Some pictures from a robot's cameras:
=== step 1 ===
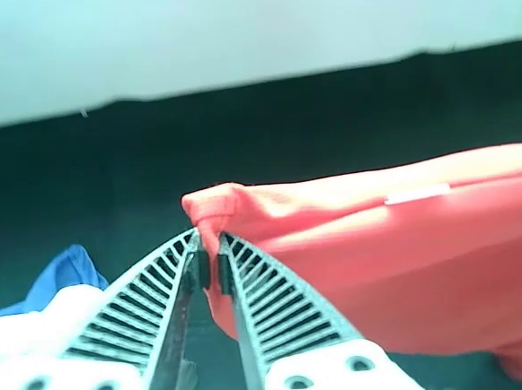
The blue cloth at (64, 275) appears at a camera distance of 470 millimetres.
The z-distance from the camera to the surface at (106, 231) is 507 millimetres.
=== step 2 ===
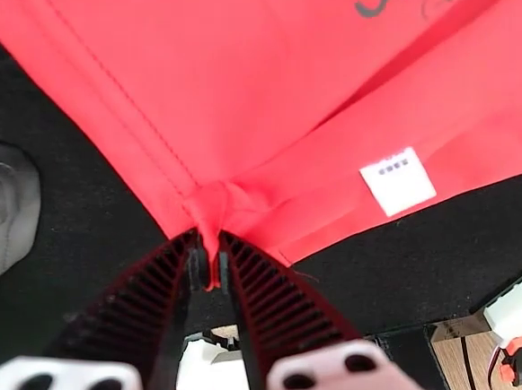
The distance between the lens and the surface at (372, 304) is 244 millimetres.
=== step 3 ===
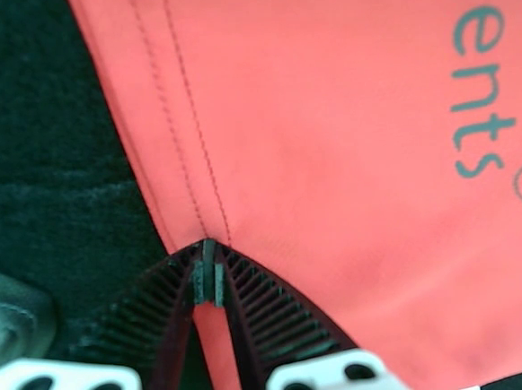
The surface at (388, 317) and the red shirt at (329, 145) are 68 millimetres apart.
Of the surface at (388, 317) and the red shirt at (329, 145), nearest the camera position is the red shirt at (329, 145).
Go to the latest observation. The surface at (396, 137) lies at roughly 122 millimetres from the camera.
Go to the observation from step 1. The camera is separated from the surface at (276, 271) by 107 millimetres.
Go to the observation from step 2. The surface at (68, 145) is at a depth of 158 millimetres.
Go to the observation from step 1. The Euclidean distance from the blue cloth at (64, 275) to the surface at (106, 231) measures 70 millimetres.
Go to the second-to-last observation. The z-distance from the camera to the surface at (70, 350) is 80 millimetres.
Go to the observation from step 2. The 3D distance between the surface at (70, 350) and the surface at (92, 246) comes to 126 millimetres.
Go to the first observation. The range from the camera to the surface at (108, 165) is 576 millimetres.
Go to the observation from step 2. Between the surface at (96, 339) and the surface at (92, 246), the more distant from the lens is the surface at (92, 246).
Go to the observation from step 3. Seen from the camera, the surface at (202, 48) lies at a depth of 102 millimetres.
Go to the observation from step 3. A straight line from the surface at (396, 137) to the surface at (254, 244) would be 53 millimetres long.
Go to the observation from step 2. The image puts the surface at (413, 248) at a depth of 210 millimetres.
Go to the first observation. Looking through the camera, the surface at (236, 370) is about 404 millimetres away.
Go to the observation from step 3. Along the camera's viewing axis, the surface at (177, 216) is 118 millimetres out.
